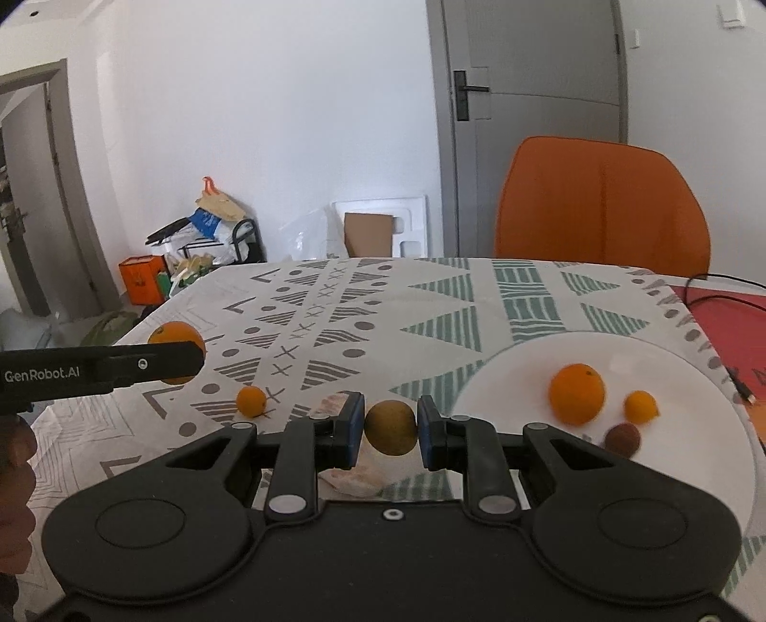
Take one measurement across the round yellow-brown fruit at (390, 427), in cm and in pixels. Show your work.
Actual span ≈ 2.0 cm
Endpoints: (390, 400), (390, 456)
Span in pixels = 456 - 400 = 56 px
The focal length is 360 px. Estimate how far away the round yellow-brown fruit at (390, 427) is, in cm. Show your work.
Distance from the camera = focal length · actual span / span in pixels = 360 · 2.0 / 56 = 12.9 cm
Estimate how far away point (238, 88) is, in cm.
144.6
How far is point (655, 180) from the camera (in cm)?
55.3
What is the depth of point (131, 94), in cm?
147.6
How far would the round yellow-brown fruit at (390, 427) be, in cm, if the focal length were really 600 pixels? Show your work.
Distance from the camera = focal length · actual span / span in pixels = 600 · 2.0 / 56 = 21.4 cm
